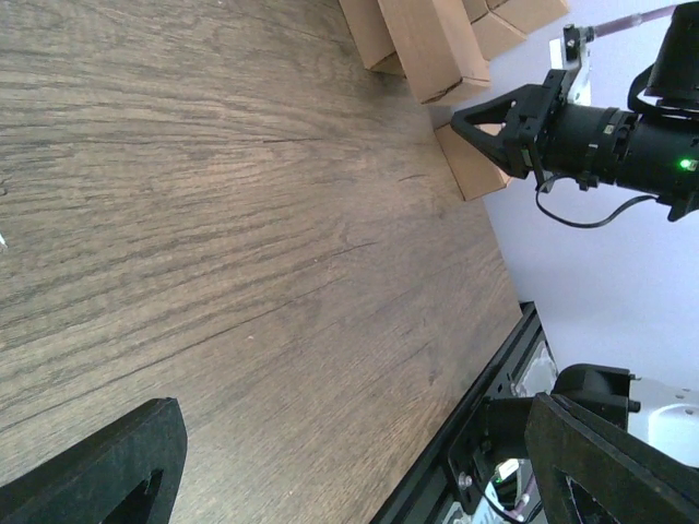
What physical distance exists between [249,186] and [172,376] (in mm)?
144

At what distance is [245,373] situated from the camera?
270 mm

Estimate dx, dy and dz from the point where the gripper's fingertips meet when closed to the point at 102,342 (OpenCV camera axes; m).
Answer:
(-0.127, 0.004, 0.117)

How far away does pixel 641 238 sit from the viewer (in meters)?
0.625

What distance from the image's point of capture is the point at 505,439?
1.437ft

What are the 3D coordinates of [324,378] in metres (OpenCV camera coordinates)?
(-0.022, 0.084, 0.321)

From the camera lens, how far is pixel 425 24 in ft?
1.390

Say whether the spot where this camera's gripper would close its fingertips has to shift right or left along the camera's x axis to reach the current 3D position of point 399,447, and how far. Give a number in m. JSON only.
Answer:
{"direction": "right", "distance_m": 0.038}

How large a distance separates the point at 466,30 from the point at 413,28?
0.278ft

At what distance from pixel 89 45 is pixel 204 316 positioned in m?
0.171

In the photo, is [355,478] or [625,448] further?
[355,478]

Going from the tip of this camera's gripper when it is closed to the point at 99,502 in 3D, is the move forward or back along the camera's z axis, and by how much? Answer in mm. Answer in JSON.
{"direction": "back", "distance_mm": 30}

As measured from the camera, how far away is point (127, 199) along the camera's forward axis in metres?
0.240

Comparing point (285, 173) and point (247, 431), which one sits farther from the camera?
point (285, 173)

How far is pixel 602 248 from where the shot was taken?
2.156ft

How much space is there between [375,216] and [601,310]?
1.541 feet

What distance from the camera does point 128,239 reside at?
23.5cm

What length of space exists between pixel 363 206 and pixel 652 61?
46.8 cm

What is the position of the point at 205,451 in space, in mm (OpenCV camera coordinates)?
(-83, 104, 238)

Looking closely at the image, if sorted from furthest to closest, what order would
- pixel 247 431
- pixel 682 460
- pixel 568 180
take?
pixel 568 180, pixel 682 460, pixel 247 431

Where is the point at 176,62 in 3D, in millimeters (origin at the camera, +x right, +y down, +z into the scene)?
(-121, -139, 289)

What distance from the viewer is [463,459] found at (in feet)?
1.374

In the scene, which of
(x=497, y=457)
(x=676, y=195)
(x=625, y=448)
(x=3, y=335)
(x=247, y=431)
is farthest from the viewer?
(x=497, y=457)

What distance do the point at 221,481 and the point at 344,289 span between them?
0.174 m

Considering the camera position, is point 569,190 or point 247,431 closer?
point 247,431

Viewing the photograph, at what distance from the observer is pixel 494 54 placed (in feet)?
2.093

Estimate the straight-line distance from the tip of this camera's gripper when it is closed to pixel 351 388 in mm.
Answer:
253
